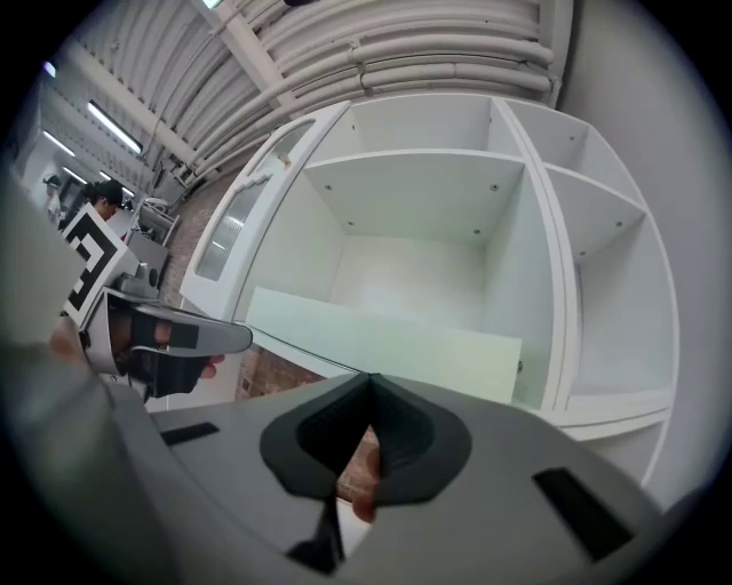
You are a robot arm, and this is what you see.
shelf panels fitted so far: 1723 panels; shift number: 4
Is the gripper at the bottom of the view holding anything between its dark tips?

No, nothing can be seen held between its dark tips.

For this image, is the camera closer to pixel (222,279) or not, when compared with the board located at (389,342)? Answer yes or no.

No

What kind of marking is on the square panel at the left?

It has a blocky black-and-white pattern, like a tracking marker.

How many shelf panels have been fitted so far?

1723 panels

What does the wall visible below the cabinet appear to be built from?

Reddish-brown brick

